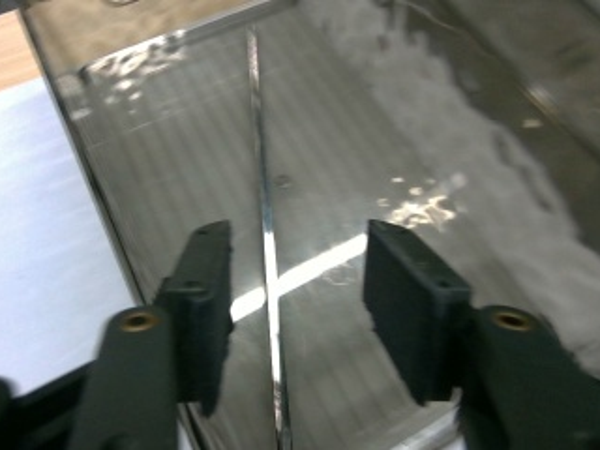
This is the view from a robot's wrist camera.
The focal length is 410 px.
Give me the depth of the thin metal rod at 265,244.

about 19.6 centimeters

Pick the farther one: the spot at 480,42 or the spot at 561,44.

the spot at 480,42

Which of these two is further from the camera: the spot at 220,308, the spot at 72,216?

the spot at 72,216

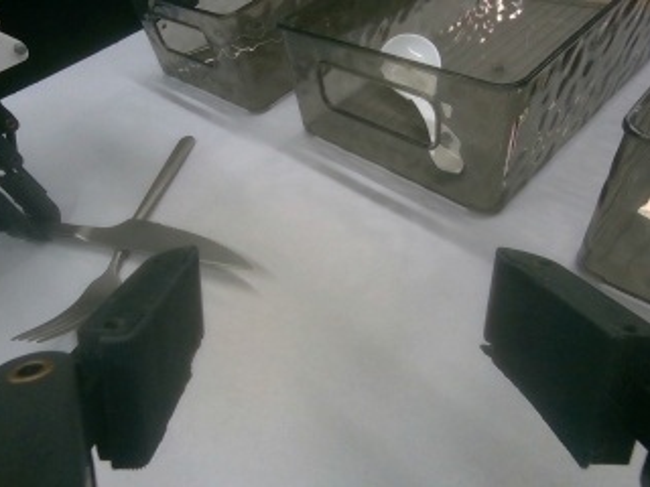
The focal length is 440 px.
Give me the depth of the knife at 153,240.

about 26.4 centimeters

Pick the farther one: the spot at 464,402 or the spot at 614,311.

the spot at 464,402

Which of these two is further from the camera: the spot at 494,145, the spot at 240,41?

the spot at 240,41

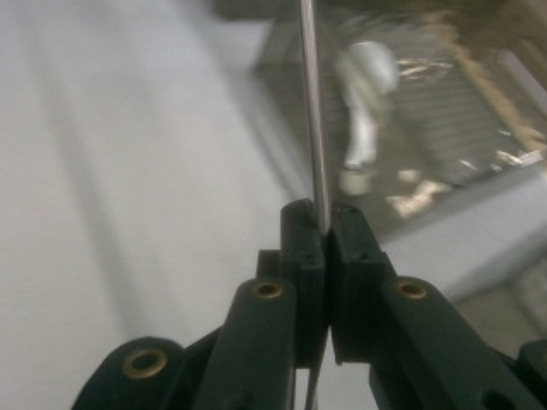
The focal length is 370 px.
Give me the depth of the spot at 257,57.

about 26.3 centimeters

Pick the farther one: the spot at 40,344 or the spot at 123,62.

the spot at 123,62

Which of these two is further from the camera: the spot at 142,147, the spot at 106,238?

the spot at 142,147

